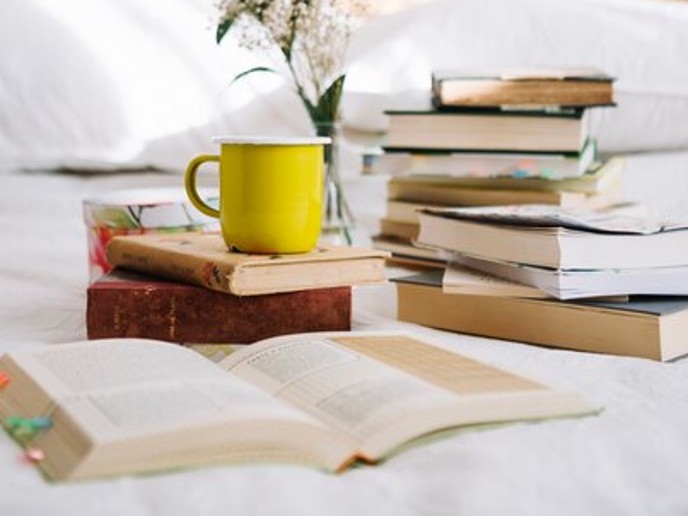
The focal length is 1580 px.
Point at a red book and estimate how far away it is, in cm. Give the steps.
Location: (209, 311)
Edges: (89, 308), (349, 315)
Size in the image = √((349 - 89)² + (315 - 308)²) = 260 px
Actual size ≈ 18.6 cm
Distance from the camera = focal length · actual size / size in the image = 1580 · 18.6 / 260 = 113.0 cm
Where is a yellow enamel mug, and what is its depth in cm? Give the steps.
Location: (265, 192)
Edges: (190, 163), (321, 214)
Size in the image = √((321 - 190)² + (214 - 163)²) = 141 px
Actual size ≈ 10.3 cm
Distance from the camera = focal length · actual size / size in the image = 1580 · 10.3 / 141 = 115.4 cm
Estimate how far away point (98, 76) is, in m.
1.819
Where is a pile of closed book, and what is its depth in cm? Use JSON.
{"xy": [542, 226], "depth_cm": 115.3}
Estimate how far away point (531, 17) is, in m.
1.848
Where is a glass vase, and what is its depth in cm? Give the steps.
Location: (333, 190)
Edges: (328, 123), (338, 243)
Size in the image = √((338 - 328)² + (243 - 123)²) = 120 px
Actual size ≈ 10.8 cm
Distance from the camera = focal length · actual size / size in the image = 1580 · 10.8 / 120 = 142.2 cm
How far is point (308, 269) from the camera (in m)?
1.138
